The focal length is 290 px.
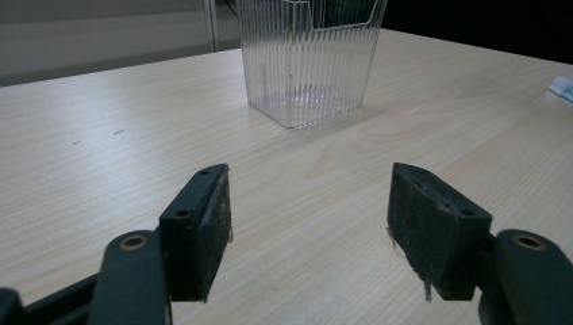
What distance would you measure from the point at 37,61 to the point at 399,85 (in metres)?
1.242

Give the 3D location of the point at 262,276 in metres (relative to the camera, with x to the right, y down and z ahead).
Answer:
(-0.012, 0.057, 0.145)

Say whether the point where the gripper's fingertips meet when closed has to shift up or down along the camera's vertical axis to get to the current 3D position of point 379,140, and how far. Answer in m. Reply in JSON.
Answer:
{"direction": "up", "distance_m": 0.027}

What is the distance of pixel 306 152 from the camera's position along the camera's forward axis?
0.789 feet

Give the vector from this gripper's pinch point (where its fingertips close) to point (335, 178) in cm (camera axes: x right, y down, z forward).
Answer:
(2.6, 0.4, 9.9)

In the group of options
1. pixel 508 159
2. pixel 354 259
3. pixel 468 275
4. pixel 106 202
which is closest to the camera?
pixel 468 275

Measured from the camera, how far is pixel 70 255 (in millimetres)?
155

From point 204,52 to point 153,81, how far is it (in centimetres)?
109.2

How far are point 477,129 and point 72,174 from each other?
1.135 ft

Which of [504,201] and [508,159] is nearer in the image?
[504,201]

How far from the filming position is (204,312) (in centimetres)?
13.0

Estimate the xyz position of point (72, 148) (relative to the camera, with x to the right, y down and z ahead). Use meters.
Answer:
(-0.179, -0.012, 0.243)

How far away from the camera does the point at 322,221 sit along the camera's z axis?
177 mm

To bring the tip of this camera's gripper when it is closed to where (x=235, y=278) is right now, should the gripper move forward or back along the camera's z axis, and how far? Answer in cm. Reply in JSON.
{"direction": "forward", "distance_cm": 3.1}

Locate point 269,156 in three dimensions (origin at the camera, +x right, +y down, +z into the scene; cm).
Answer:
(-1.3, -0.5, 23.5)

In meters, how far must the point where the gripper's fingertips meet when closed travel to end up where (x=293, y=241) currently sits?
0.062

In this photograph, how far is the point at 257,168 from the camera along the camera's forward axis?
0.221 metres

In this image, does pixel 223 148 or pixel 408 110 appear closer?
pixel 223 148

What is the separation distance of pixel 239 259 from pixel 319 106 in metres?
0.162

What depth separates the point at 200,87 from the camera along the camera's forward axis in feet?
1.161

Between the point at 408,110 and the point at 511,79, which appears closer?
the point at 408,110

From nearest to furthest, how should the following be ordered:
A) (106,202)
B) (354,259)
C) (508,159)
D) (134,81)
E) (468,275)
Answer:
(468,275) → (354,259) → (106,202) → (508,159) → (134,81)

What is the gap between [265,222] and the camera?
6.90 inches

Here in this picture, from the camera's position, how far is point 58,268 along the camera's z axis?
0.148 m

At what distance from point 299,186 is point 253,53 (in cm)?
13.3

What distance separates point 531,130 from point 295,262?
27.0cm

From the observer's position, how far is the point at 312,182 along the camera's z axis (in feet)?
0.683
